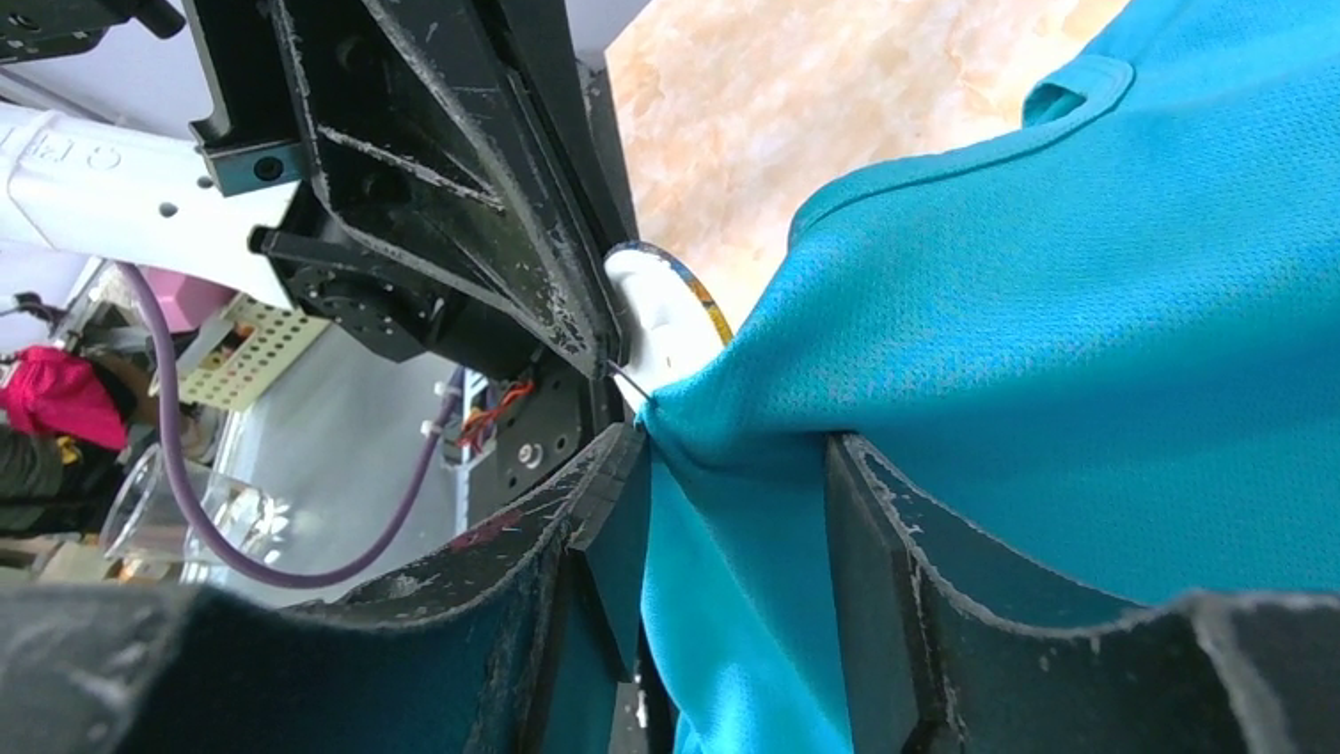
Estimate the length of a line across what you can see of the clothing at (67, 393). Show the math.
Actual size: about 22.2 cm
Endpoints: (60, 432), (74, 356)
Size in the image = sqrt((74 - 60)^2 + (432 - 356)^2) = 77 px
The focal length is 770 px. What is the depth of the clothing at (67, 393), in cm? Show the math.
Depth = focal length * actual size / size in the image = 770 * 22.2 / 77 = 222.0 cm
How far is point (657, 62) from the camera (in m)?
0.53
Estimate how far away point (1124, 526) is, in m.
0.15
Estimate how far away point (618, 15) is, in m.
0.63
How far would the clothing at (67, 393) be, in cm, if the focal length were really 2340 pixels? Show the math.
Depth = focal length * actual size / size in the image = 2340 * 22.2 / 77 = 674.6 cm
